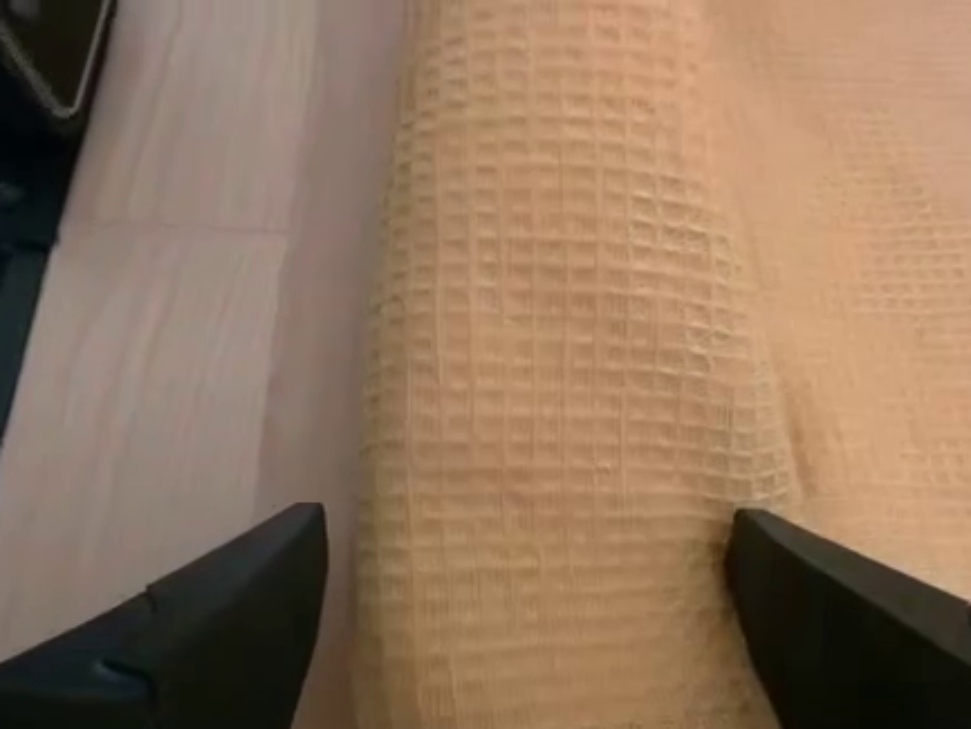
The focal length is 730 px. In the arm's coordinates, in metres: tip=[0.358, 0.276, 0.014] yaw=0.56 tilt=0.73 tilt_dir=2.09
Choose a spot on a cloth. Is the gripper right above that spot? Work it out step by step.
Cloth: at (781, 277)
Going straight down, the gripper lands at: (537, 531)
Offset right in the picture ≈ 0.057 m
Offset up in the picture ≈ 0.060 m
Picture right, in the arm's axes = (cos(yaw), sin(yaw)) = (cos(0.56), sin(0.56)) = (0.847, 0.531)
Picture up, in the arm's axes = (-sin(yaw), cos(yaw)) = (-0.531, 0.847)
Move = offset right × picture right + offset up × picture up = 0.057 × (0.847, 0.531) + 0.060 × (-0.531, 0.847) = (0.016, 0.081) m
Goal = tip + move = (0.358, 0.276) + (0.016, 0.081) = (0.374, 0.357) m
Length of the move = √(0.016² + 0.081²) = 0.083 m
Lined up (within 0.02 m)? 0.083 ≥ 0.02, so no
